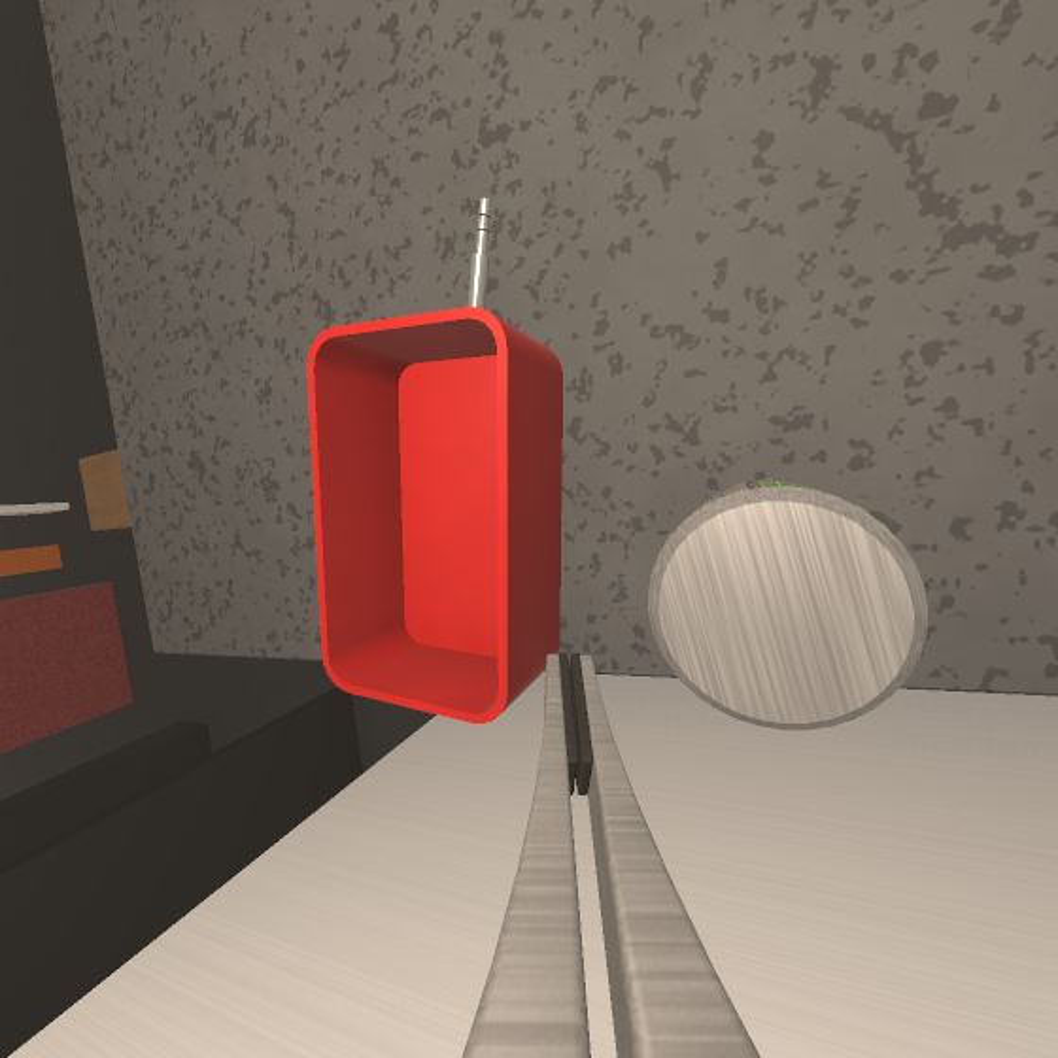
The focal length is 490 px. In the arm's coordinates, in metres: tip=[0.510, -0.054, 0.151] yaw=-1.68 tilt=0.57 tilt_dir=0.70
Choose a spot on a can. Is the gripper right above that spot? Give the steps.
Can: pixel (786, 607)
Going straight down, the gripper lands at: (657, 567)
Offset right in the image ≈ 0.054 m
Offset up in the image ≈ 0.016 m, after correcting for the viewing angle (in raw pixels, the point is below the landing spot)
Image right, in the arm's axes = (cos(yaw), sin(yaw)) = (cos(-1.68), sin(-1.68)) = (-0.109, -0.994)
Image up, in the arm's axes = (-sin(yaw), cos(yaw)) = (0.994, -0.109)
Move = offset right * image right + offset up * image up = 0.054 * (-0.109, -0.994) + 0.016 * (0.994, -0.109) = (0.010, -0.055) m
Target = tip + move = (0.510, -0.054) + (0.010, -0.055) = (0.520, -0.109) m
Distance to move = sqrt(0.010^2 + (-0.055)^2) = 0.056 m
Lined up (within 0.02 m)? 0.056 >= 0.02, so no
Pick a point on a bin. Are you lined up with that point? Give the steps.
Bin: pixel (437, 509)
Going straight down, the gripper lands at: (657, 567)
Offset right in the image ≈ -0.140 m
Offset up in the image ≈ 0.022 m
Image right, in the arm's axes = (cos(yaw), sin(yaw)) = (cos(-1.68), sin(-1.68)) = (-0.109, -0.994)
Image up, in the arm's axes = (-sin(yaw), cos(yaw)) = (0.994, -0.109)
Move = offset right * image right + offset up * image up = -0.140 * (-0.109, -0.994) + 0.022 * (0.994, -0.109) = (0.037, 0.137) m
Target = tip + move = (0.510, -0.054) + (0.037, 0.137) = (0.547, 0.083) m
Distance to move = sqrt(0.037^2 + 0.137^2) = 0.142 m
Lined up (within 0.02 m)? 0.142 >= 0.02, so no
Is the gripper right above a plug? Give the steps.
Plug: pixel (480, 259)
Going straight down, the gripper lands at: (657, 567)
Offset right in the image ≈ -0.109 m
Offset up in the image ≈ 0.165 m
Image right, in the arm's axes = (cos(yaw), sin(yaw)) = (cos(-1.68), sin(-1.68)) = (-0.109, -0.994)
Image up, in the arm's axes = (-sin(yaw), cos(yaw)) = (0.994, -0.109)
Move = offset right * image right + offset up * image up = -0.109 * (-0.109, -0.994) + 0.165 * (0.994, -0.109) = (0.176, 0.090) m
Target = tip + move = (0.510, -0.054) + (0.176, 0.090) = (0.686, 0.036) m
Distance to move = sqrt(0.176^2 + 0.090^2) = 0.198 m
Lined up (within 0.02 m)? 0.198 >= 0.02, so no
